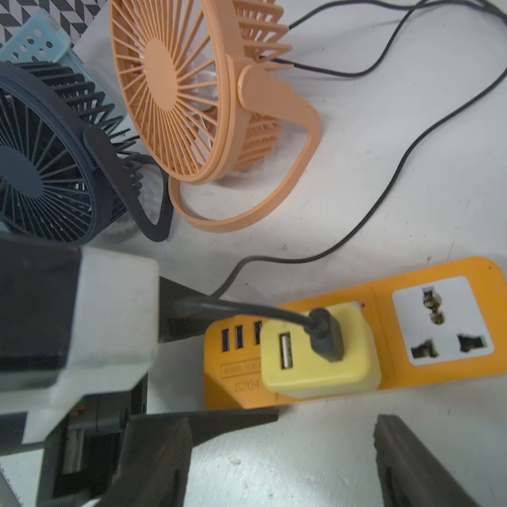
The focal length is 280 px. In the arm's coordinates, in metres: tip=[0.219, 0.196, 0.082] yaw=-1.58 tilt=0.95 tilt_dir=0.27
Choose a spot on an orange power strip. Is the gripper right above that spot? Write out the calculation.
Orange power strip: pixel (234, 386)
Where the gripper would land: (318, 418)
Offset right in the picture: about -0.039 m
Offset up in the picture: about 0.015 m
Picture right, in the arm's axes = (cos(yaw), sin(yaw)) = (cos(-1.58), sin(-1.58)) = (-0.009, -1.000)
Picture up, in the arm's axes = (-sin(yaw), cos(yaw)) = (1.000, -0.009)
Move = offset right * picture right + offset up * picture up = -0.039 * (-0.009, -1.000) + 0.015 * (1.000, -0.009) = (0.015, 0.039) m
New position = tip + move = (0.219, 0.196) + (0.015, 0.039) = (0.234, 0.235) m
Length of the move = sqrt(0.015^2 + 0.039^2) = 0.042 m
Lined up (within 0.02 m)? 0.042 >= 0.02, so no
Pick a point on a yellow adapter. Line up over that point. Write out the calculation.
Yellow adapter: pixel (296, 372)
Where the gripper would land: (318, 418)
Offset right in the picture: about 0.004 m
Offset up in the picture: about 0.018 m
Picture right, in the arm's axes = (cos(yaw), sin(yaw)) = (cos(-1.58), sin(-1.58)) = (-0.009, -1.000)
Picture up, in the arm's axes = (-sin(yaw), cos(yaw)) = (1.000, -0.009)
Move = offset right * picture right + offset up * picture up = 0.004 * (-0.009, -1.000) + 0.018 * (1.000, -0.009) = (0.018, -0.004) m
New position = tip + move = (0.219, 0.196) + (0.018, -0.004) = (0.237, 0.192) m
Length of the move = sqrt(0.018^2 + (-0.004)^2) = 0.018 m
Lined up already (within 0.02 m)? 0.018 < 0.02, so yes
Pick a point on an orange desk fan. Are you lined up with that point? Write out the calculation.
Orange desk fan: pixel (208, 104)
Where the gripper would land: (318, 418)
Offset right in the picture: about -0.034 m
Offset up in the picture: about 0.153 m
Picture right, in the arm's axes = (cos(yaw), sin(yaw)) = (cos(-1.58), sin(-1.58)) = (-0.009, -1.000)
Picture up, in the arm's axes = (-sin(yaw), cos(yaw)) = (1.000, -0.009)
Move = offset right * picture right + offset up * picture up = -0.034 * (-0.009, -1.000) + 0.153 * (1.000, -0.009) = (0.153, 0.033) m
New position = tip + move = (0.219, 0.196) + (0.153, 0.033) = (0.372, 0.229) m
Length of the move = sqrt(0.153^2 + 0.033^2) = 0.157 m
Lined up (within 0.02 m)? 0.157 >= 0.02, so no
